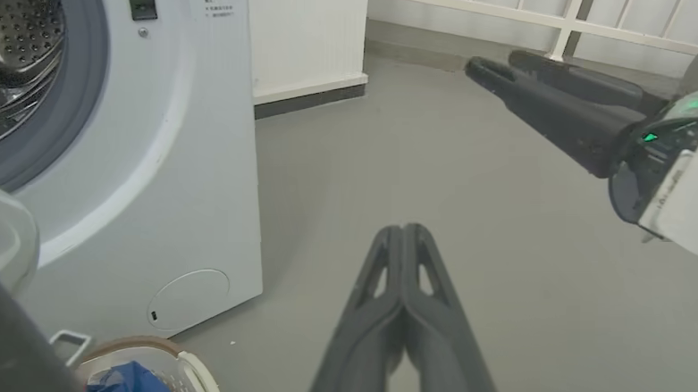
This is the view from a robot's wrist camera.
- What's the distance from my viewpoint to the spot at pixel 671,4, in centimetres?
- 158.1 cm
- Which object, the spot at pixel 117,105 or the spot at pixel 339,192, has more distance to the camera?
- the spot at pixel 339,192
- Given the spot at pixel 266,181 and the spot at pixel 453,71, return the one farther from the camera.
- the spot at pixel 453,71
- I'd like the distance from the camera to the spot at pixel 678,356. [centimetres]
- 70.1 cm
